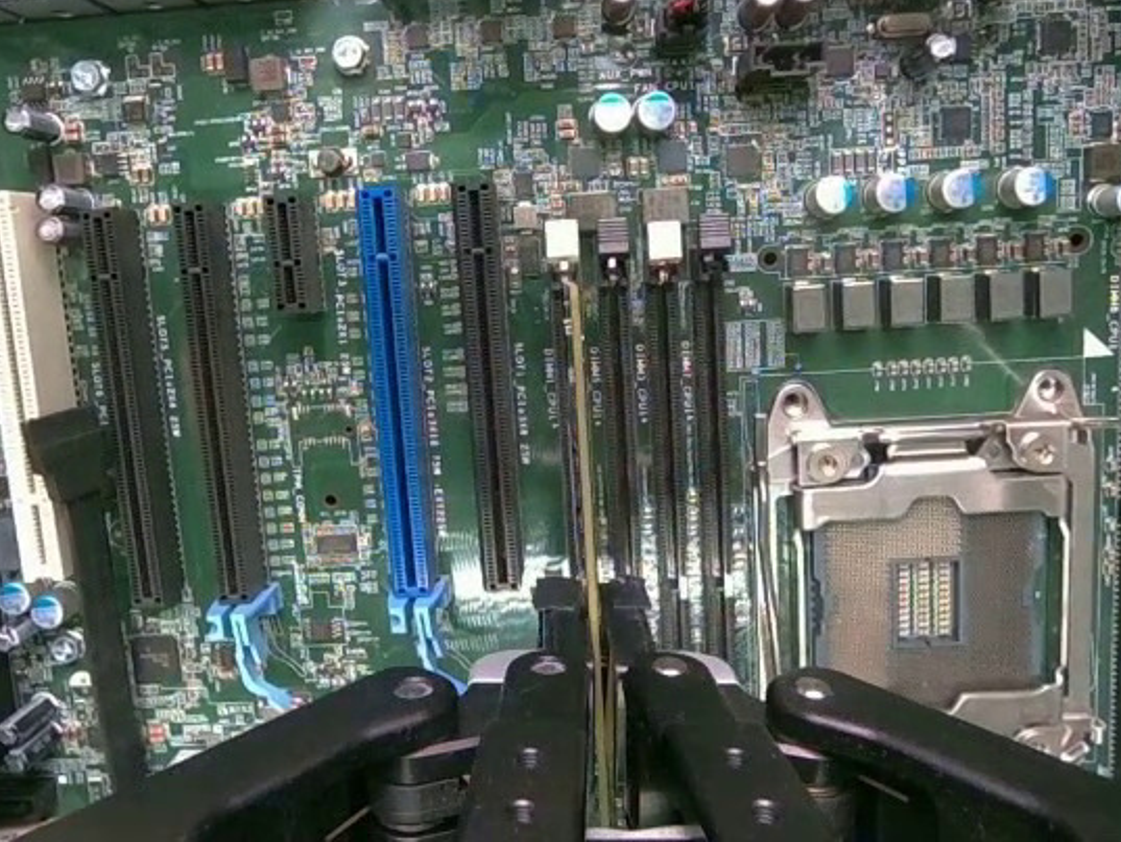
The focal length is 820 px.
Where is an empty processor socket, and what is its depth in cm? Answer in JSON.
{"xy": [938, 573], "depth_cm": 18.8}
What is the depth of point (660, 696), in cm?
10.1
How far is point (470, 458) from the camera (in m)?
0.190
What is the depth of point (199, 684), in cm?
20.1
